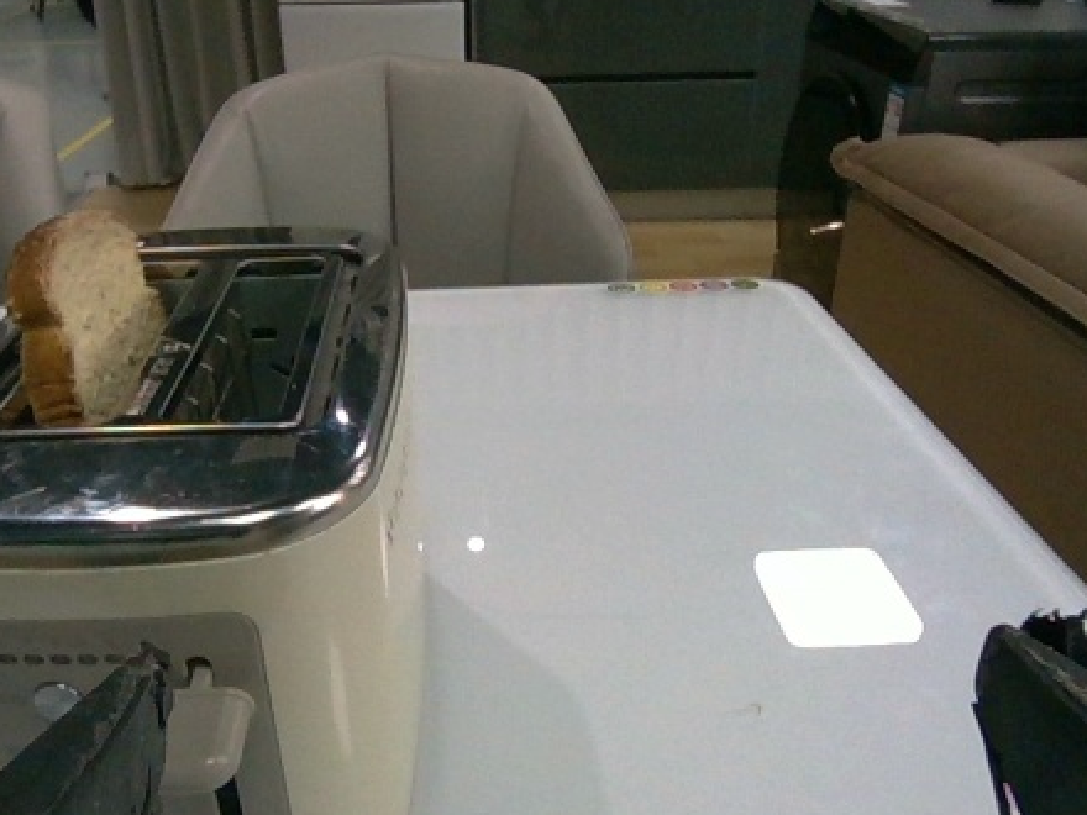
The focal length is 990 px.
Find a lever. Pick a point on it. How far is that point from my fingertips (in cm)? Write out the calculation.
Where the fingertips would meet: at (529, 660), depth ≈ 10.0 cm
Lever: at (206, 724), depth ≈ 25.7 cm
Forward = object depth − fingertip depth = 25.7 − 10.0 = 15.7 cm
Right of the fingertips ≈ -7.2 cm
Down from the fingertips ≈ 5.2 cm
Distance = √(forward² + right² + down²) = √(15.7² + (-7.2)² + 5.2²) = 18.0 cm
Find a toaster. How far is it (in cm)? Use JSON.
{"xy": [154, 551], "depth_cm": 25.1}
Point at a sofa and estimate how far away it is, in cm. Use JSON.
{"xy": [1043, 277], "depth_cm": 116.7}
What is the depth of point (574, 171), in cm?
97.8
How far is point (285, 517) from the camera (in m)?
0.26
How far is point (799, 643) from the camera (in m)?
0.48
